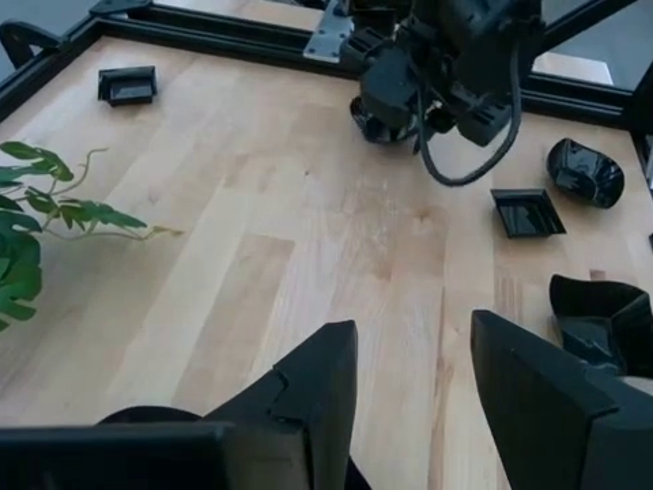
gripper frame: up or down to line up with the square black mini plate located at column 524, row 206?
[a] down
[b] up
a
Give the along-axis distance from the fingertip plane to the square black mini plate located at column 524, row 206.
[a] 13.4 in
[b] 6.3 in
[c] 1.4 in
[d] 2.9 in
a
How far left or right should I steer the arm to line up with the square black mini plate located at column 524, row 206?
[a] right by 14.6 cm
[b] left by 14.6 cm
a
